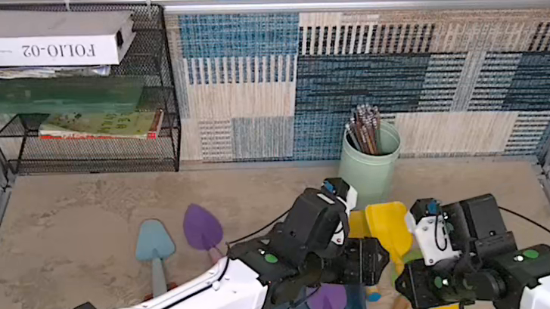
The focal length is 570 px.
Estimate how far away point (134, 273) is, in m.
1.057
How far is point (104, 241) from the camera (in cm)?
111.8
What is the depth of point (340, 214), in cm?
69.6
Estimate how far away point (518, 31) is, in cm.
103.6
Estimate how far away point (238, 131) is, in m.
1.212
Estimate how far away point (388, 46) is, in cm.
106.6
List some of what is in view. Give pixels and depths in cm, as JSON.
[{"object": "colored pencils bundle", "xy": [365, 125], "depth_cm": 105.2}, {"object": "colourful book on shelf", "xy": [145, 126], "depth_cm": 102.3}, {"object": "black wire shelf rack", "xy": [122, 116], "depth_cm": 104.4}, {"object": "green book on shelf", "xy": [5, 94], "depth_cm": 103.0}]
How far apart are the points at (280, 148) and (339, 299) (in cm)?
38.9
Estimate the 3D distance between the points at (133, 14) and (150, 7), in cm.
3.0
